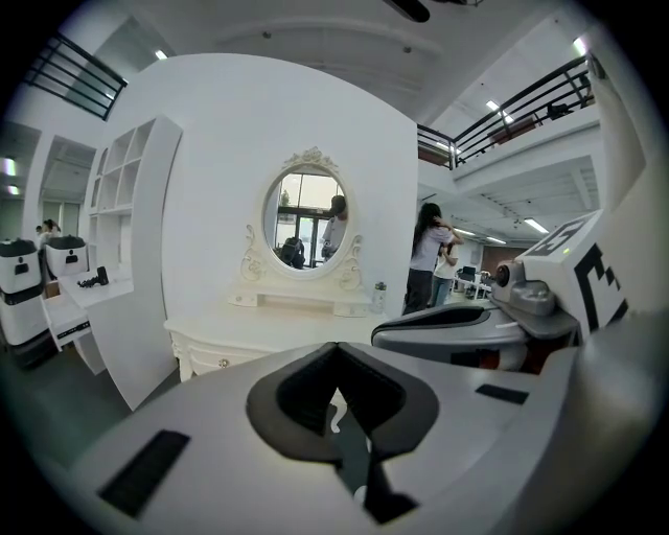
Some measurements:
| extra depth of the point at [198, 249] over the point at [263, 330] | 22.6 cm |
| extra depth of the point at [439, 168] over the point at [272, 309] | 176.0 cm |
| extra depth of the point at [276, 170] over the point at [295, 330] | 15.6 cm |
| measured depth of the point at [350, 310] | 74.1 cm |
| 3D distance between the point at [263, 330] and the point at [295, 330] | 12.0 cm |
